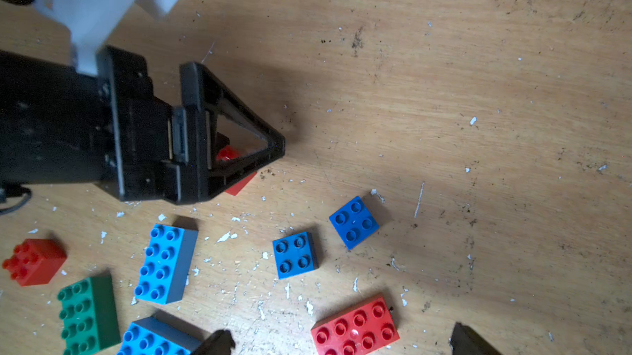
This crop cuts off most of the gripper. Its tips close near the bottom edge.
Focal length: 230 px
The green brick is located 0.25 metres from the end effector's fingertips.
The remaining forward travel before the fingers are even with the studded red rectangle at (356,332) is 0.06 metres.
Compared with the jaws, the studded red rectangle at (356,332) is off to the right.
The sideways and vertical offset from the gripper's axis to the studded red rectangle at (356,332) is 0.02 metres to the right and 0.07 metres down.
